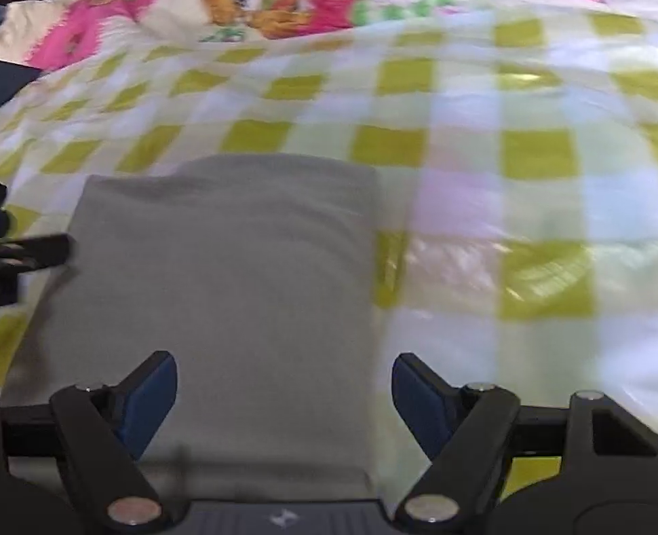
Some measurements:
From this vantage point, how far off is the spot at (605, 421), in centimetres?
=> 7.9
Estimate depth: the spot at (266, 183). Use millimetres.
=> 297
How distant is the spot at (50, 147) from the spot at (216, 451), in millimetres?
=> 438
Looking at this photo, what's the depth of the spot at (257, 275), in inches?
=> 9.7
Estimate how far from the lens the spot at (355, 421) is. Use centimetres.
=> 19.7
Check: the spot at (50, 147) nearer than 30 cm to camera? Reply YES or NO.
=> NO
